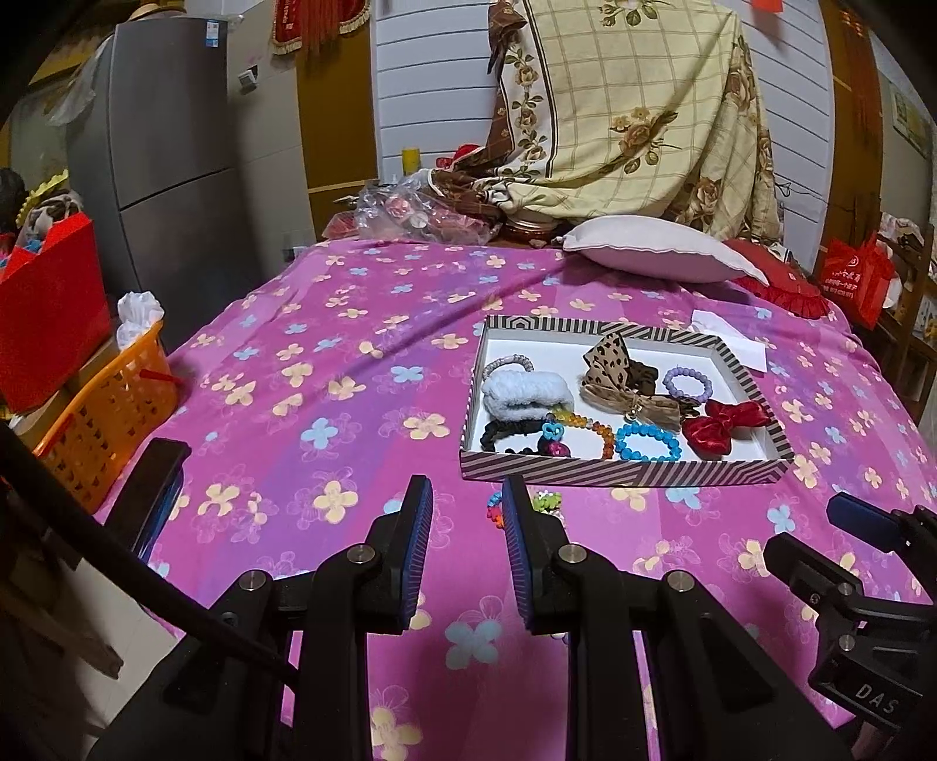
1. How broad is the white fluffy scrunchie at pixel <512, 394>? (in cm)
4.4 centimetres.
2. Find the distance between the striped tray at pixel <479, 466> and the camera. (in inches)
11.1 inches.
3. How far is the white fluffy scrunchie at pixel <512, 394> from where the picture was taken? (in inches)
12.5 inches.
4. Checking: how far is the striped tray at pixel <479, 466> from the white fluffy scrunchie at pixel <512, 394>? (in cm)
7.3 centimetres.
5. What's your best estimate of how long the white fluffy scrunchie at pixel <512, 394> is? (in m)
0.083 metres.
